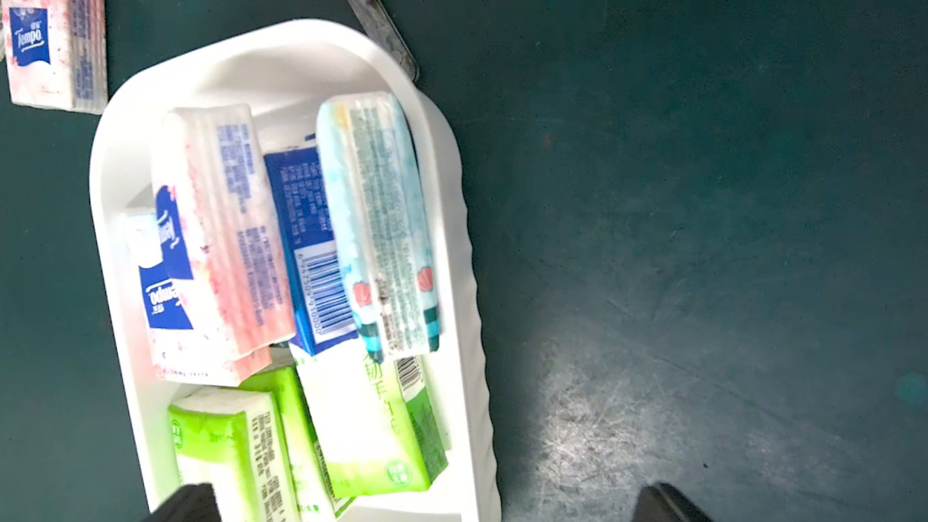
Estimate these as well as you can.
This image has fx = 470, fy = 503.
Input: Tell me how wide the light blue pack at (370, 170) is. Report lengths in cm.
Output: 2.8 centimeters
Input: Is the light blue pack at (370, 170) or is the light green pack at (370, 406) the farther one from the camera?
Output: The light green pack
